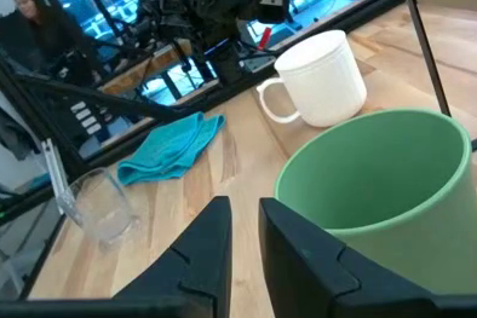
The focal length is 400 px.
Which is closer to your fingertips, the green cup at (378, 181) or the white mug at (316, 67)?
Answer: green cup
